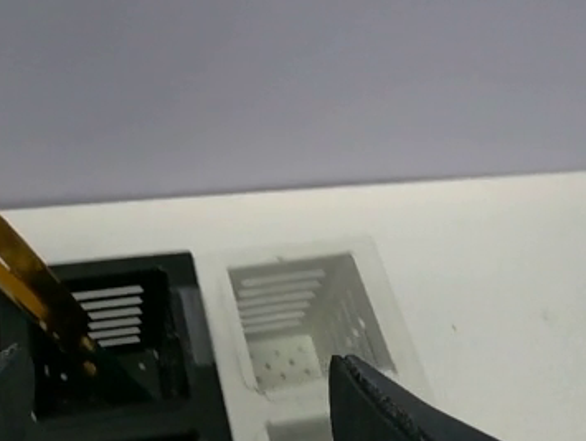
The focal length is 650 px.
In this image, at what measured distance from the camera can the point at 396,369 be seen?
341 mm

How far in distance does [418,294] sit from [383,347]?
0.19 metres

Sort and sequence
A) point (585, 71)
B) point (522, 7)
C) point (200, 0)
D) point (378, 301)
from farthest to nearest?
point (585, 71), point (522, 7), point (200, 0), point (378, 301)

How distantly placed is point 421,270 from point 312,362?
0.479 ft

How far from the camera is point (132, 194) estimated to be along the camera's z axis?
52.3 cm

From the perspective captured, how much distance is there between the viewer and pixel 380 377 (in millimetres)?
125

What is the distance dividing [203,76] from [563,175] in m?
0.38

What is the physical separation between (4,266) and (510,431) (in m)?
0.37

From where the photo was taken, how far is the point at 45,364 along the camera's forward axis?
0.32 meters

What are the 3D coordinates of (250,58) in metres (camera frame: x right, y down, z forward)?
(-0.030, -0.108, 0.447)

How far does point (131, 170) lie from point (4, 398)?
394 millimetres

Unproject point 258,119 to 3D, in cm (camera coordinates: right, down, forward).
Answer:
(-2.7, -7.5, 49.6)

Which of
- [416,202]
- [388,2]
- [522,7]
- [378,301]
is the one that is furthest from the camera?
[416,202]

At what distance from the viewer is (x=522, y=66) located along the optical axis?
20.67 inches

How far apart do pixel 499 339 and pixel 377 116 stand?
0.20 meters

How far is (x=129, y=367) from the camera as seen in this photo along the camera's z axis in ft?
1.35

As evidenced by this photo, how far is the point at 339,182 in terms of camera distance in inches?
22.96

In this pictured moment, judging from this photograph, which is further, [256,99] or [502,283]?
[502,283]

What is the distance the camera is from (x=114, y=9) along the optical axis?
0.39 m

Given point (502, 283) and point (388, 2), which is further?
point (502, 283)

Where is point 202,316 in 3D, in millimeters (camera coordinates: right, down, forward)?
(-48, 50, 335)

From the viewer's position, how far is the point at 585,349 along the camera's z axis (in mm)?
539

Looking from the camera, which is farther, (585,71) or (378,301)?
(585,71)
